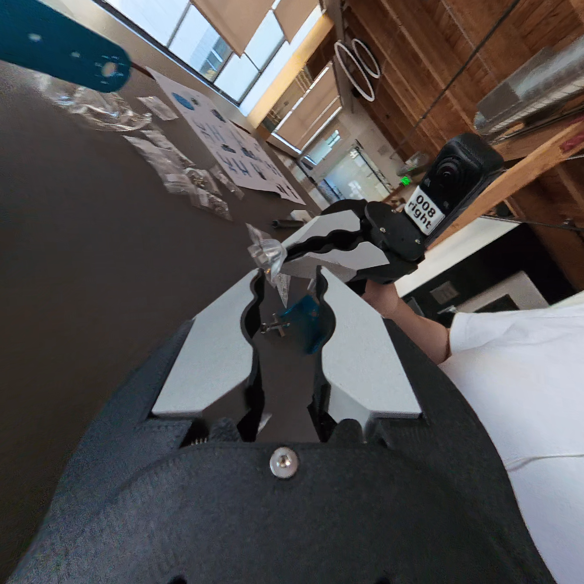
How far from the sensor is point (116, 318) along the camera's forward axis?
14.9cm

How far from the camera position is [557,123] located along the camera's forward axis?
2353 mm

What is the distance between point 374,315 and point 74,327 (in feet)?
0.499

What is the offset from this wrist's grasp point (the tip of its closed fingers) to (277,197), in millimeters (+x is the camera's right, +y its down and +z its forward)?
(-35, -220, 453)

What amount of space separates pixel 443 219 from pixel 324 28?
707.9 cm

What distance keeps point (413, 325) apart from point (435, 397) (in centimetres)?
32.3

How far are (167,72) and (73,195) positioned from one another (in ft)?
1.821

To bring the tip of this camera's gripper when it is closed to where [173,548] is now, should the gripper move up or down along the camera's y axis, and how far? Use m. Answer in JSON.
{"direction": "down", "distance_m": 0.056}

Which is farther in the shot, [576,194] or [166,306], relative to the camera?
[576,194]

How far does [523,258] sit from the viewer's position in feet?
14.592

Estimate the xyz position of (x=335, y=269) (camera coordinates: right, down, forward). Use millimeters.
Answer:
(34, -18, 188)

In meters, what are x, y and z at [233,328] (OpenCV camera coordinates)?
(-0.021, 0.013, 0.090)

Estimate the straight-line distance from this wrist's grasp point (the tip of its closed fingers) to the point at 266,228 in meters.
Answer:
0.291

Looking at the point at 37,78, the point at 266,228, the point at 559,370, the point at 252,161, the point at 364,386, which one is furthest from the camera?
the point at 252,161

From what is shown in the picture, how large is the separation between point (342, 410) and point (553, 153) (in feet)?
10.746

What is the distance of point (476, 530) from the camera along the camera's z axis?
4.2 cm

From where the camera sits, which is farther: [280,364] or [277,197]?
[277,197]

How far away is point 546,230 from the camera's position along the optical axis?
425.0cm

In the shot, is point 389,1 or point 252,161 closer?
point 252,161

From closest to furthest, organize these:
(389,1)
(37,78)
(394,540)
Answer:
(394,540) < (37,78) < (389,1)

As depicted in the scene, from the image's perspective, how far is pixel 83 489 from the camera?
0.164 ft

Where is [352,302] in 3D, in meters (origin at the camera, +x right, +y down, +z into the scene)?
(0.025, 0.004, 0.103)

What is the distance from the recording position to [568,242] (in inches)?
165.86

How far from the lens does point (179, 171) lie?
30.4 cm

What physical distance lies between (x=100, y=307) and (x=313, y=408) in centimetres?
19.4

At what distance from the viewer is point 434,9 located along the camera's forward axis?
11.552ft

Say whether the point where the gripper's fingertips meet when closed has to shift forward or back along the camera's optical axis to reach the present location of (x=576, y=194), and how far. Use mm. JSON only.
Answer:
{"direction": "forward", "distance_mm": 2941}
